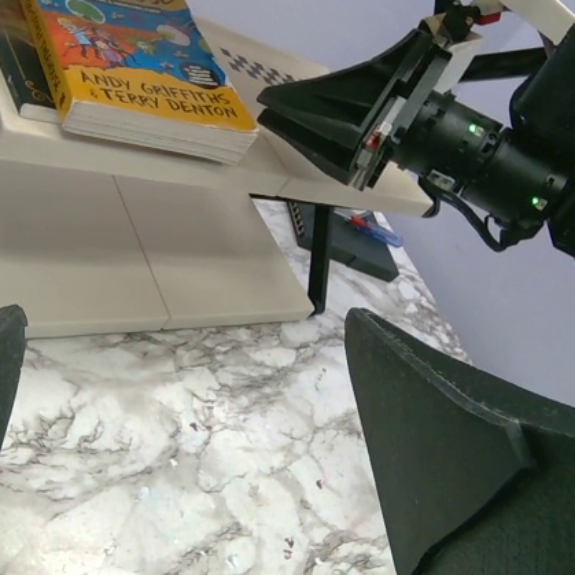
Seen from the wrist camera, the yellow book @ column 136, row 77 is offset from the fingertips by 0.04 m left.
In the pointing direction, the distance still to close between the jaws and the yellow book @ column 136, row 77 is 0.22 m.
